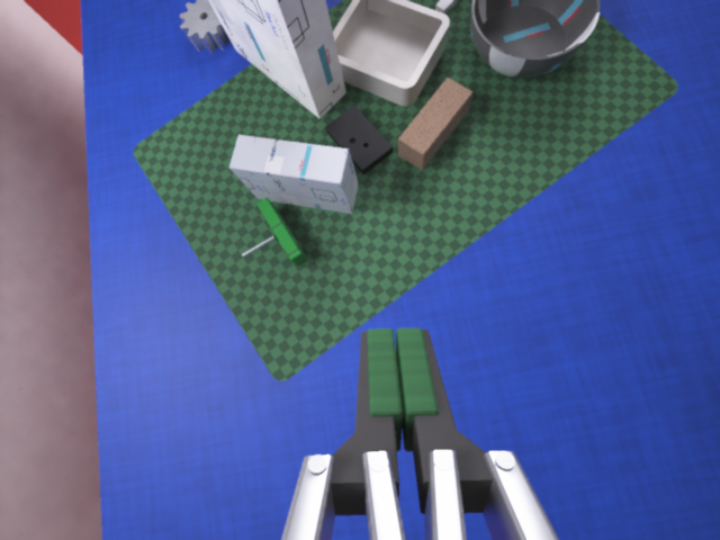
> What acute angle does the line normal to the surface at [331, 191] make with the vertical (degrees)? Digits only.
90
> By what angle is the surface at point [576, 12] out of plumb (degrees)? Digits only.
21
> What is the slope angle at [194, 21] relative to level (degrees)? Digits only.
1
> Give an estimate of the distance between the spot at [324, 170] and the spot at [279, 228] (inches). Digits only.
2.9
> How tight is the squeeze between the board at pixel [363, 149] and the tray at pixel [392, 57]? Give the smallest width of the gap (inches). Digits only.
0.9
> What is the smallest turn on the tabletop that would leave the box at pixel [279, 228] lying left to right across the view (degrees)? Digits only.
58
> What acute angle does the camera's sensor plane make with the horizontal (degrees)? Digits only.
14
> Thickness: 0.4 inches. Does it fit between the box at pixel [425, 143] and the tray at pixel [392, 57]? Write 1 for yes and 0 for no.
1
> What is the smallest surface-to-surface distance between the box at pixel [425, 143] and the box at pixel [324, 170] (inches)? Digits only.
1.9
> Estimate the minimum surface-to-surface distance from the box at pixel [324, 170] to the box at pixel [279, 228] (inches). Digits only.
0.2
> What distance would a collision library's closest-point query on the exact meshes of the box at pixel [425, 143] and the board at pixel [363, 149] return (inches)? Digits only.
0.2
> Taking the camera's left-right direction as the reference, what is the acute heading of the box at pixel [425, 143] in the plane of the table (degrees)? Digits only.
52
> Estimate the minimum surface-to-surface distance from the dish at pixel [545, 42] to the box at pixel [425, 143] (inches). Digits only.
1.4
